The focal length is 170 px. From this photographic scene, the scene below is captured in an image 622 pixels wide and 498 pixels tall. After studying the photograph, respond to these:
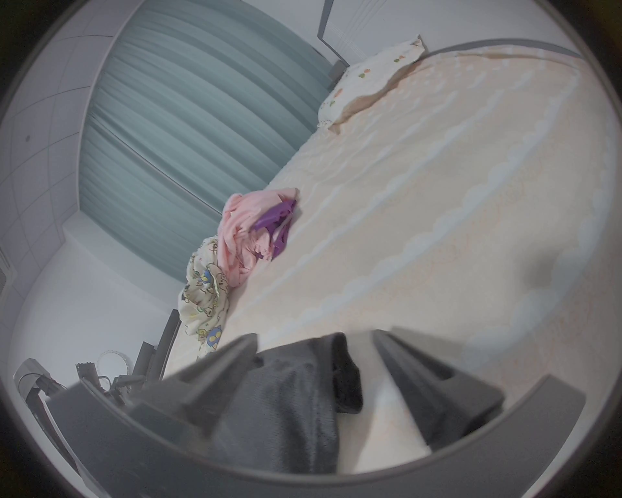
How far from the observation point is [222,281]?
340 millimetres

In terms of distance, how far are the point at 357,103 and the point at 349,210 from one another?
44.2 centimetres

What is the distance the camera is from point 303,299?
17.2 cm

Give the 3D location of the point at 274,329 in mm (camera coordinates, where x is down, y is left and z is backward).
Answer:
(92, 41, -180)

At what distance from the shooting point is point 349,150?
29.9 centimetres

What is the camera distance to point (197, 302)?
28.3 centimetres

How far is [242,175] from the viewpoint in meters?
1.401

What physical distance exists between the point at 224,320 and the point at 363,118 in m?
0.589

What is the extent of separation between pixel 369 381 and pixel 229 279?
36.0cm

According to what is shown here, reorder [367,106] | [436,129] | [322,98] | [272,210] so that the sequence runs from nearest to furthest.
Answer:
1. [436,129]
2. [272,210]
3. [367,106]
4. [322,98]

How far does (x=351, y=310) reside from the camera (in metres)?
0.122

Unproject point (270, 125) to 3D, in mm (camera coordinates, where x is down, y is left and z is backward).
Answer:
(-1004, 327, -1154)

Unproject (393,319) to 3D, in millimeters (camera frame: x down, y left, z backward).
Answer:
(43, -52, -94)

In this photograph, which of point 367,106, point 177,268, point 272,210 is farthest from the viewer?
point 177,268

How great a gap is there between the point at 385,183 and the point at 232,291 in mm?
395

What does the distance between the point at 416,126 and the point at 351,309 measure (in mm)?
243

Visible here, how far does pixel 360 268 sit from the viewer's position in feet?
0.449

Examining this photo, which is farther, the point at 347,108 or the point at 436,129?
the point at 347,108

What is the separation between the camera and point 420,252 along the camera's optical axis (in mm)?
102

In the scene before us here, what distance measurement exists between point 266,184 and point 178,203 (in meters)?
1.037

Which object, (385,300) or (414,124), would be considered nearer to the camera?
(385,300)

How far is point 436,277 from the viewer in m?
0.086

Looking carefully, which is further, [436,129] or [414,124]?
[414,124]
